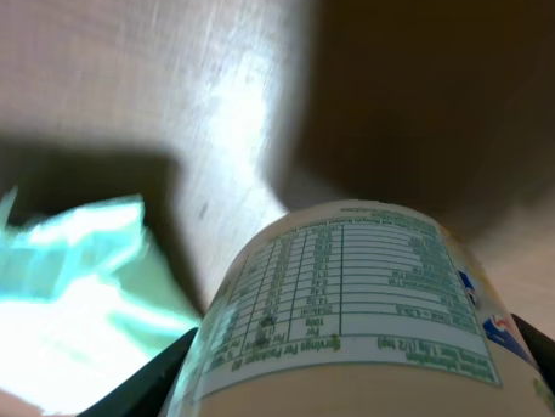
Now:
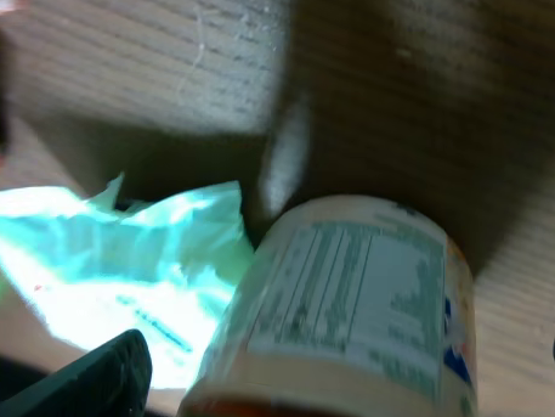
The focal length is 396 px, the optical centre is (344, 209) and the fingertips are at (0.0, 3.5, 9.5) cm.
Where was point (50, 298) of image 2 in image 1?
out of view
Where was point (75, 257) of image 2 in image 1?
out of view
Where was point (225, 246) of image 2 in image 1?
[131, 257]
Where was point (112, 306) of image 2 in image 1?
[7, 324]
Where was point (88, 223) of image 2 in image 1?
out of view
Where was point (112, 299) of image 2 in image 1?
[7, 317]
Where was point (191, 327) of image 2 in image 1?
[101, 344]
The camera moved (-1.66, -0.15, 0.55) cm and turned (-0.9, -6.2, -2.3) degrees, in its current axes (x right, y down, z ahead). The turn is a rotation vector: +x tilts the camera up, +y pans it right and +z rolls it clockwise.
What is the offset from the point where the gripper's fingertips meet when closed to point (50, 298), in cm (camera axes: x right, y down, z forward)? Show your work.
In image 1: out of view, so can't triangulate
Estimated depth ≈ 12.5 cm
Right of the camera = (x - centre x) * depth / focal length = (50 - 344) * 12.5 / 396 = -9.3 cm
Down from the camera = (y - centre y) * depth / focal length = (298 - 209) * 12.5 / 396 = 2.8 cm
Offset = (right, down, depth) - fingertips = (-9.3, 2.8, 12.5) - (0.0, 3.5, 9.5) = (-9.3, -0.7, 3.0) cm
Between the fingers? no
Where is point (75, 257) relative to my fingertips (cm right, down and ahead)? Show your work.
In image 1: out of view, so can't triangulate
Estimated depth ≈ 11.6 cm
Right of the camera = (x - centre x) * depth / focal length = (75 - 344) * 11.6 / 396 = -7.9 cm
Down from the camera = (y - centre y) * depth / focal length = (257 - 209) * 11.6 / 396 = 1.4 cm
Offset = (right, down, depth) - fingertips = (-7.9, 1.4, 11.6) - (0.0, 3.5, 9.5) = (-7.9, -2.1, 2.1) cm
Between the fingers? no
